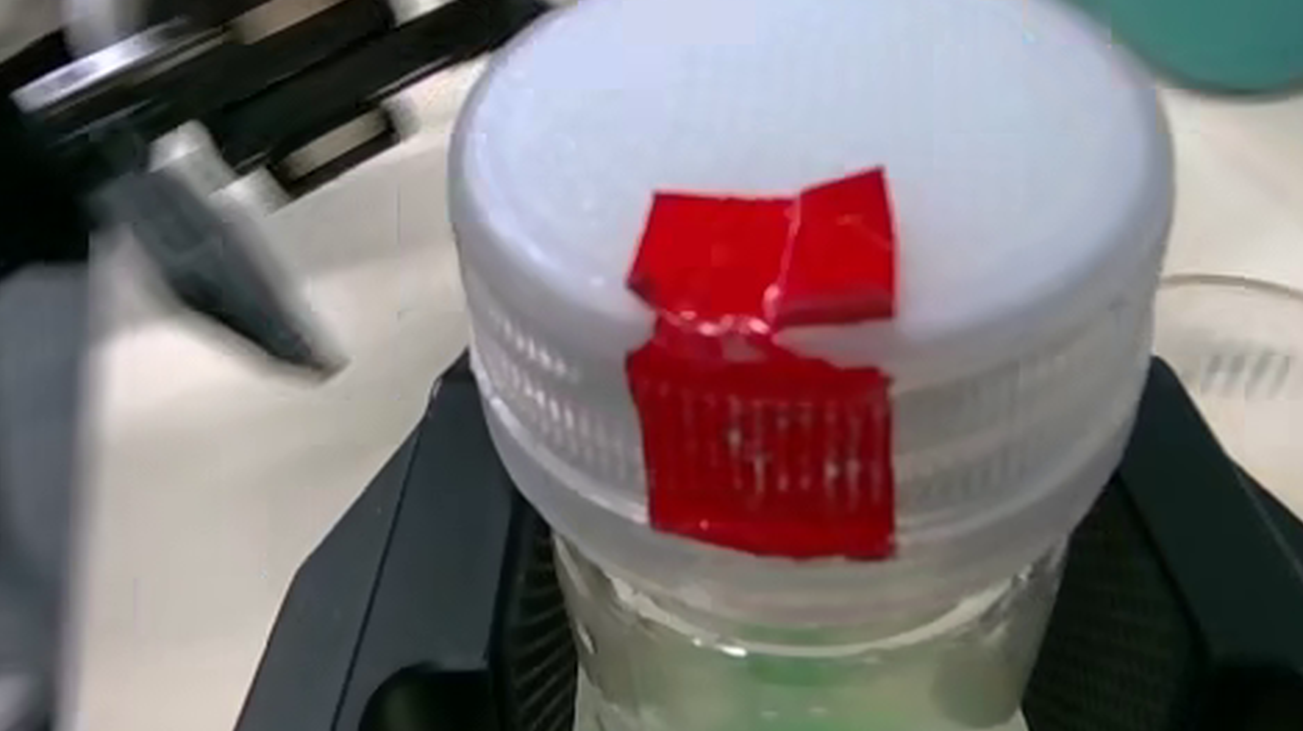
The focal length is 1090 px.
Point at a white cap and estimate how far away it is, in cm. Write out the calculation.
Position in the image: (762, 70)
Endpoints: (465, 284), (1154, 284)
Size in the image = 1154 − 465 = 689 px
True size ≈ 3.6 cm
Depth = focal length × true size / size in the image = 1090 × 3.6 / 689 = 5.7 cm
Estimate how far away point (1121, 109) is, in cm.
6.1
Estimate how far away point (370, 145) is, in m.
0.245
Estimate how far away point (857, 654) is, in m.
0.063
